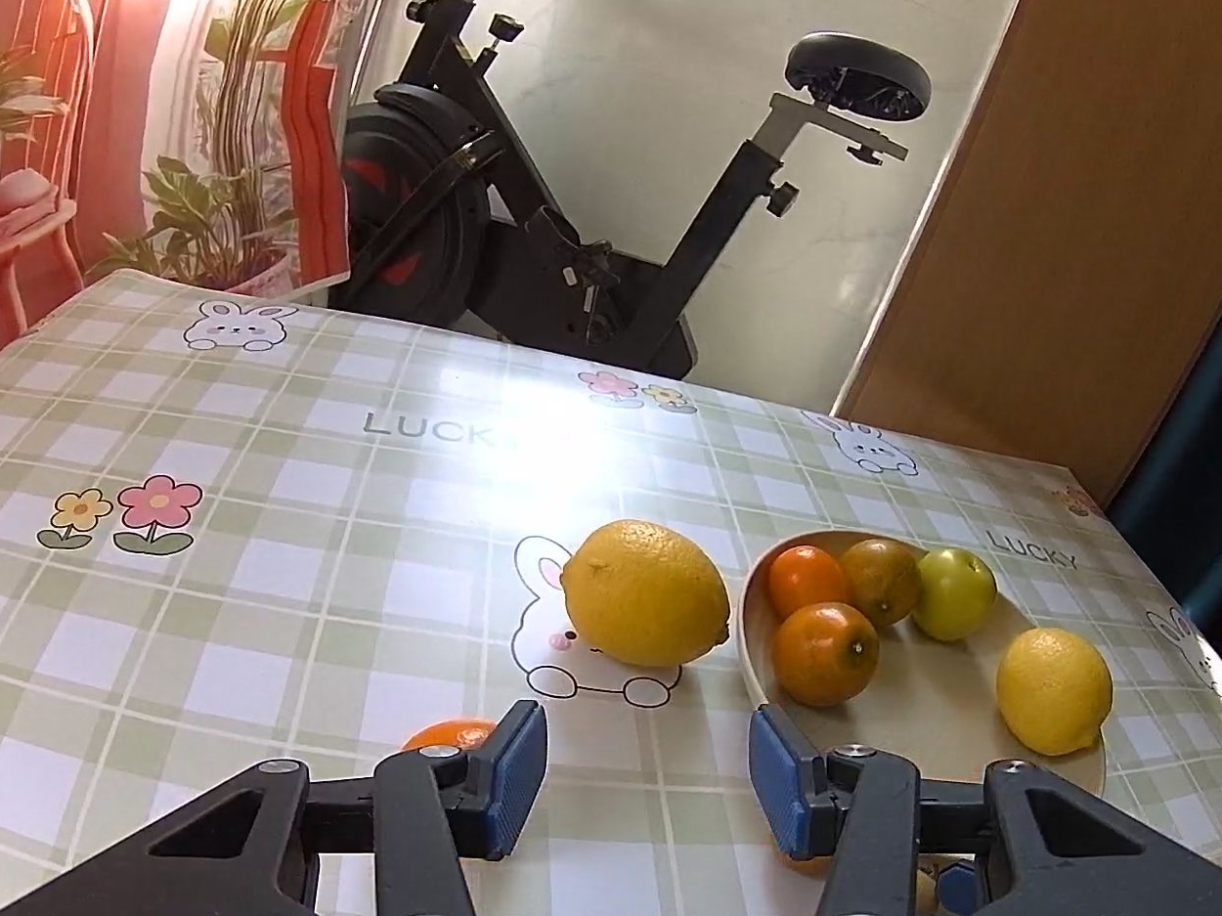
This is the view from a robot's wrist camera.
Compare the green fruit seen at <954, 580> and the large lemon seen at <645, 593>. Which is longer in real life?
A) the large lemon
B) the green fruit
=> A) the large lemon
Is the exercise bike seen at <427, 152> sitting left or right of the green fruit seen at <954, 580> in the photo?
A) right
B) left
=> B) left
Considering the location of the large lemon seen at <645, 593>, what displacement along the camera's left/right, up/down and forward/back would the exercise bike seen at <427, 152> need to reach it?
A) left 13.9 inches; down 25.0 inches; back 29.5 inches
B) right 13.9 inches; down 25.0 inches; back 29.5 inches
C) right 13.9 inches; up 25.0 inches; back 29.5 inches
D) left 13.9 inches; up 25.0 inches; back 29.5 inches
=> B) right 13.9 inches; down 25.0 inches; back 29.5 inches
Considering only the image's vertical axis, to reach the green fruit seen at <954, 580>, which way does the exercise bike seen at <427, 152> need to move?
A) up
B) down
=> B) down
